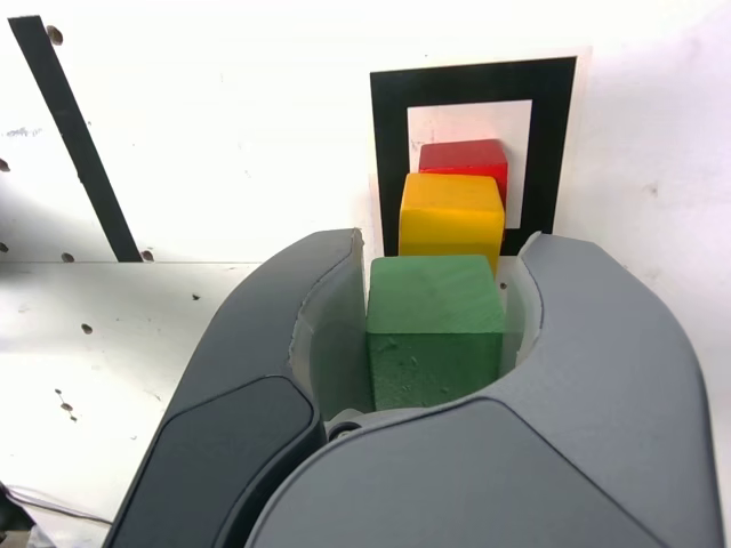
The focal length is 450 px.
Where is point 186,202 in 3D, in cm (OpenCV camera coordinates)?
(-11.0, -4.5, 27.8)

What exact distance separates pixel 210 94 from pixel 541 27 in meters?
0.17

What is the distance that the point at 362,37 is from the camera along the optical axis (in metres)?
0.21

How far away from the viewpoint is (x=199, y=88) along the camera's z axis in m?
0.24

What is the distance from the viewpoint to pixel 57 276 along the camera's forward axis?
12.94 inches

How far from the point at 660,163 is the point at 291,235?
0.676 ft

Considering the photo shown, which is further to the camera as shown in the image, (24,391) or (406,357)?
(24,391)

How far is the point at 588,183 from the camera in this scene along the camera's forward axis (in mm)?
235

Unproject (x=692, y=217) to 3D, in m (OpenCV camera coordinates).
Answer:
(0.177, -0.031, 0.237)

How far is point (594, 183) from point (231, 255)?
0.725ft

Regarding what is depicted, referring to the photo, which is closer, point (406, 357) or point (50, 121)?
point (406, 357)

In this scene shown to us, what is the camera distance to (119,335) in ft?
1.16

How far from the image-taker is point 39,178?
0.935 ft

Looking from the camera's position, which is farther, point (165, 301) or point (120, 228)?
point (165, 301)

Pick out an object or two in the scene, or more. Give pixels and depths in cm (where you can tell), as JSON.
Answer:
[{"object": "green cube", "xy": [434, 299]}, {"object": "yellow cube", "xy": [451, 216], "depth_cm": 17.7}, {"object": "red cube", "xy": [463, 154], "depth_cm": 21.6}]

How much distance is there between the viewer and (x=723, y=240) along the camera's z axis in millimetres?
241

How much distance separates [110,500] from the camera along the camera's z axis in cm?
49.8

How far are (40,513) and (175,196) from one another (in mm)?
508
